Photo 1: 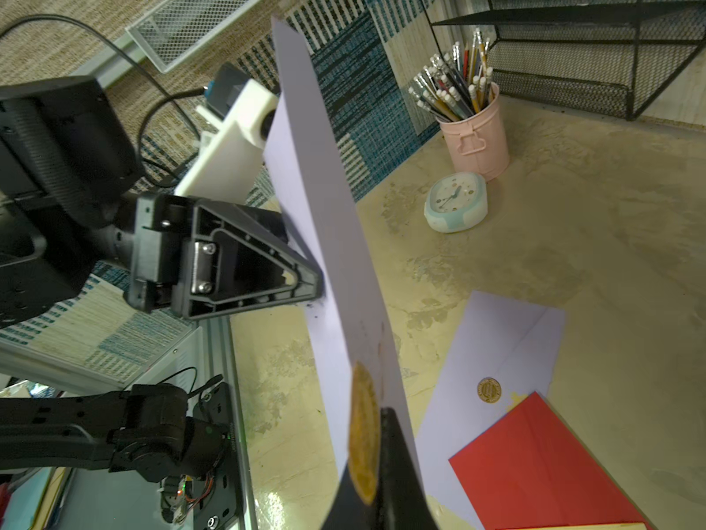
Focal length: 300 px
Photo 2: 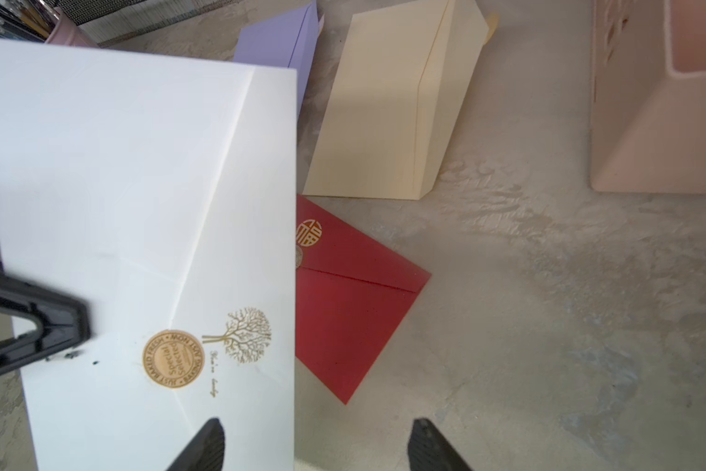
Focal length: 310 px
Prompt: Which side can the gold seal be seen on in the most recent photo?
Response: left

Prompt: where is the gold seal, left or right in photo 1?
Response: right

